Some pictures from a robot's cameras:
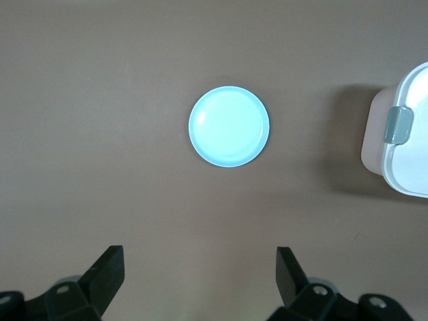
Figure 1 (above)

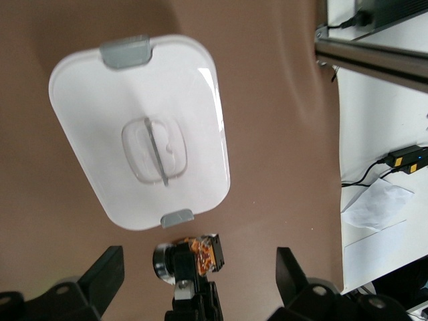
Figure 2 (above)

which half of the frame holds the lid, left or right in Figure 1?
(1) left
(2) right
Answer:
2
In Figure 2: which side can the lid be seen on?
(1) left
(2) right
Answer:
1
